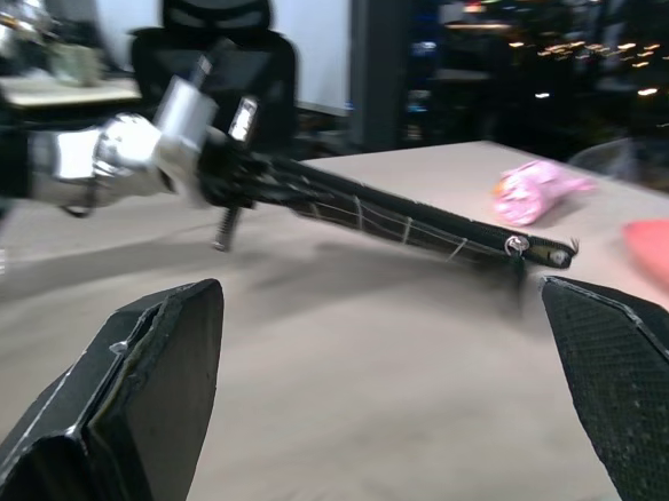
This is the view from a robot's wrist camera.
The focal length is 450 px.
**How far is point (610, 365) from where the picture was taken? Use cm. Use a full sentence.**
Seen from the camera, point (610, 365) lies at a depth of 7.6cm.

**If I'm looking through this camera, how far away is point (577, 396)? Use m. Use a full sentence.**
The range from the camera to point (577, 396) is 0.087m.

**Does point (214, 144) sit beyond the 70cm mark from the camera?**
No

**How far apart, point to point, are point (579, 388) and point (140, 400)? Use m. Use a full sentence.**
The actual distance between point (579, 388) and point (140, 400) is close to 0.078m.

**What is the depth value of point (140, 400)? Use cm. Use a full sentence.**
Relative to the camera, point (140, 400) sits at a depth of 6.0cm.

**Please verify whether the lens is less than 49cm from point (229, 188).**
Yes

